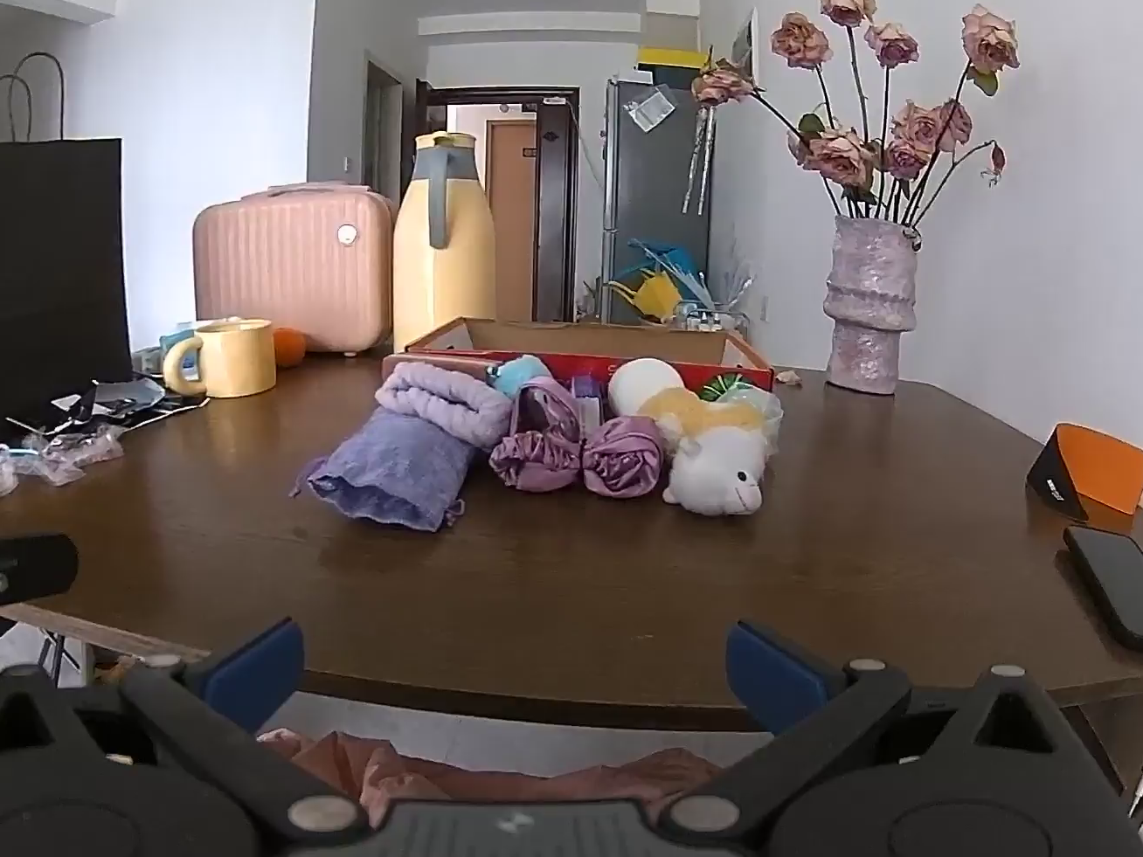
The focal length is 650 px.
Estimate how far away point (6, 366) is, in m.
0.525
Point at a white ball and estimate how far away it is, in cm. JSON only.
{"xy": [645, 382], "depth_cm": 51.3}
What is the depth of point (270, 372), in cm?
72.2
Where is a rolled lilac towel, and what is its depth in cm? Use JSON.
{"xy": [442, 399], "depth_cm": 46.3}
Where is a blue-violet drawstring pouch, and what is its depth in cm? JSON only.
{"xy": [394, 482], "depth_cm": 38.4}
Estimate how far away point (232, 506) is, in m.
0.415
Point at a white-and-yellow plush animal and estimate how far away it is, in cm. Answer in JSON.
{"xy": [717, 469], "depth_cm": 39.8}
